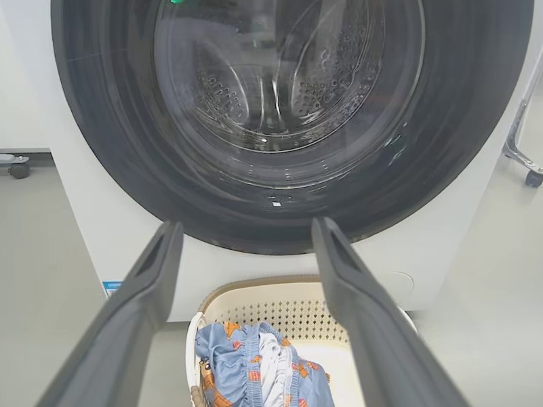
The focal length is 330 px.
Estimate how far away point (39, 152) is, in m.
1.13
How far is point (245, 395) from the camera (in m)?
0.39
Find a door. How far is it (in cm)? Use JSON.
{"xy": [112, 101], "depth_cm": 36.0}
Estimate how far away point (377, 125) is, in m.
0.42
